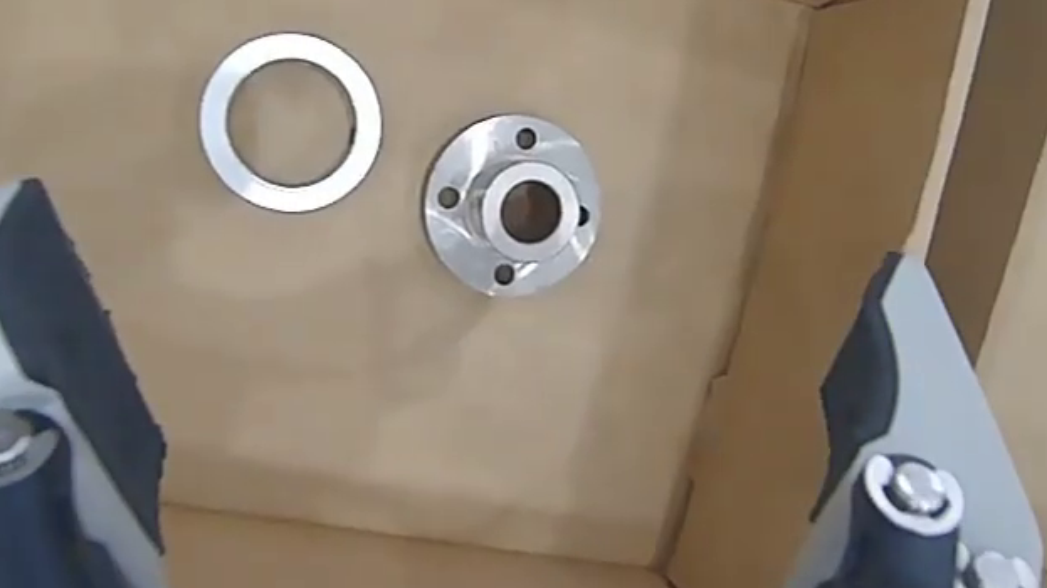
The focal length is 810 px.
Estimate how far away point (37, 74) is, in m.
0.217
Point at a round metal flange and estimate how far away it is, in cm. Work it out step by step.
Location: (513, 190)
Edges: (512, 115), (512, 296)
Apparent span = 296 - 115 = 181 px
Physical span ~ 5.5 cm
Distance = focal length * physical span / apparent span = 810 * 5.5 / 181 = 24.6 cm
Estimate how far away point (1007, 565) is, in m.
0.080
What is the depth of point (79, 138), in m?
0.221
